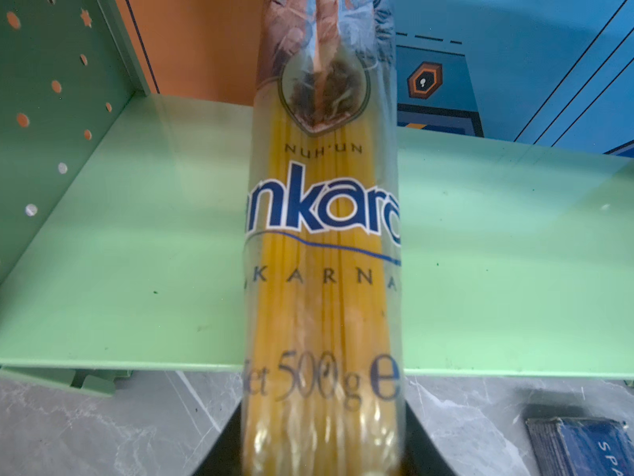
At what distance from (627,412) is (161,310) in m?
0.423

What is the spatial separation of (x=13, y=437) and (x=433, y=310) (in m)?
0.307

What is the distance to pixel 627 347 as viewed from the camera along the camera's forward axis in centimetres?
15.4

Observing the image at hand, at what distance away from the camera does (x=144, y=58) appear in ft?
1.017

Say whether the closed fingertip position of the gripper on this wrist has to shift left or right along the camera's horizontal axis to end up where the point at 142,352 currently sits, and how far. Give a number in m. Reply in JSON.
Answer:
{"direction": "left", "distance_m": 0.081}

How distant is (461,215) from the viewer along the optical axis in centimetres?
19.4

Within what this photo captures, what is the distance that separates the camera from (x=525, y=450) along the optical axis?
23.2 centimetres

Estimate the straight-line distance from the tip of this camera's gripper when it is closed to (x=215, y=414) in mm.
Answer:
173

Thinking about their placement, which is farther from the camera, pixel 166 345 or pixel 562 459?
pixel 562 459

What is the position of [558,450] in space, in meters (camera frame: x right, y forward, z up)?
(0.192, 0.210, -0.157)

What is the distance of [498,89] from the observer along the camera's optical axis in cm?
35.2

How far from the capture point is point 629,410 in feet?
0.852

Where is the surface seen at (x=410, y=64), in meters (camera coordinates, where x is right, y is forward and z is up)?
(0.116, 0.324, 0.201)

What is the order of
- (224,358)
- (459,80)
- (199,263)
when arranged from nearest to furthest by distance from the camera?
(224,358) < (199,263) < (459,80)

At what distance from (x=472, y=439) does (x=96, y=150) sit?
36.4 centimetres

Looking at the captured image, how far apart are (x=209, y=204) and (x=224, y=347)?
85 millimetres

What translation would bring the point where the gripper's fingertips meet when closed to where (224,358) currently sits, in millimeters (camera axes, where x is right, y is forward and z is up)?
(-45, 32, -4)

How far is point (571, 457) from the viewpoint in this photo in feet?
0.666

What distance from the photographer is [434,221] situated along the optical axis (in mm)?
188

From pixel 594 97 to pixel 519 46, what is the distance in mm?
160

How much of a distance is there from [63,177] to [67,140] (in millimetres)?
21

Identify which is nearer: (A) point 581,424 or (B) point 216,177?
(B) point 216,177

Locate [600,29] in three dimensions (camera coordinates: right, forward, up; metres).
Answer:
(0.332, 0.300, 0.228)

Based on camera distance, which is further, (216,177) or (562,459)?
(562,459)

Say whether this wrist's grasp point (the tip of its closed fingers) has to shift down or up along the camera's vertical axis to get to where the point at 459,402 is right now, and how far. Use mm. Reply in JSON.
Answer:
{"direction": "down", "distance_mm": 93}

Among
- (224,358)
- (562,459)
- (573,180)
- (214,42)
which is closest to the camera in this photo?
(224,358)

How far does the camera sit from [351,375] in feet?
0.195
